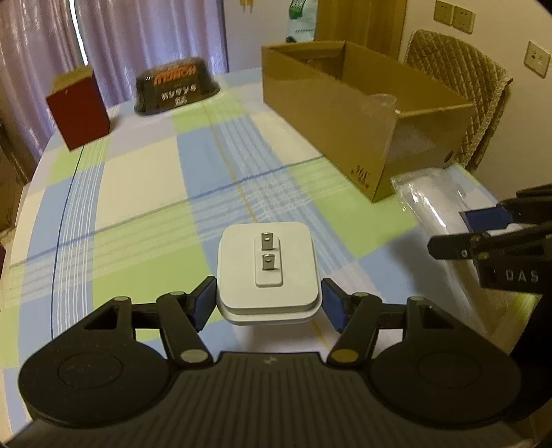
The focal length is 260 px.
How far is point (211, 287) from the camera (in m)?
0.128
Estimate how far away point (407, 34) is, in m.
0.708
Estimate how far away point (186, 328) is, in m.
0.074
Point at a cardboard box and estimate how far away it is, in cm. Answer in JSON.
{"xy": [321, 86], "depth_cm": 30.7}
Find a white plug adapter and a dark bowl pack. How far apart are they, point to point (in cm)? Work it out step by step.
White plug adapter: at (267, 270), depth ≈ 13.6 cm
Dark bowl pack: at (185, 81), depth ≈ 48.0 cm
Gap in the image plane ≈ 37.7 cm
Depth gap = 48.0 - 13.6 = 34.4 cm
Total distance = √(gap in the image plane² + depth gap²) = √(37.7² + 34.4²) = 51.0 cm
